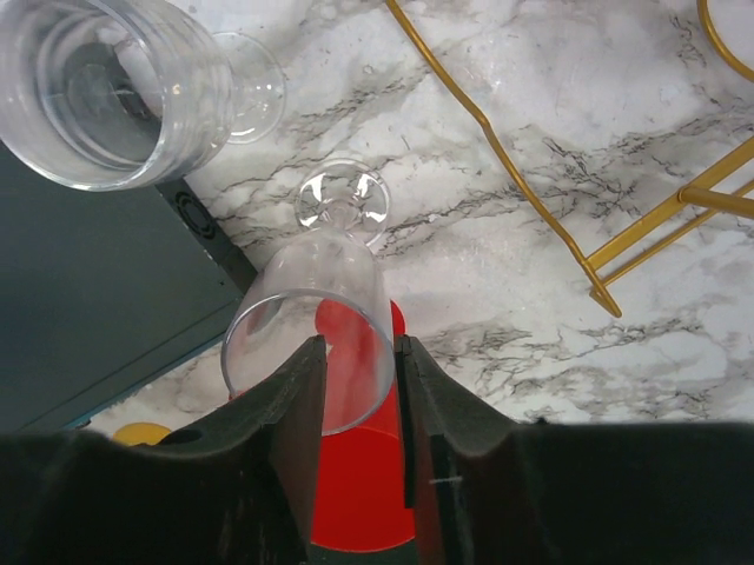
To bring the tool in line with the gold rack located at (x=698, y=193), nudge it right.
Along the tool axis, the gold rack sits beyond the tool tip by 13.7 cm.
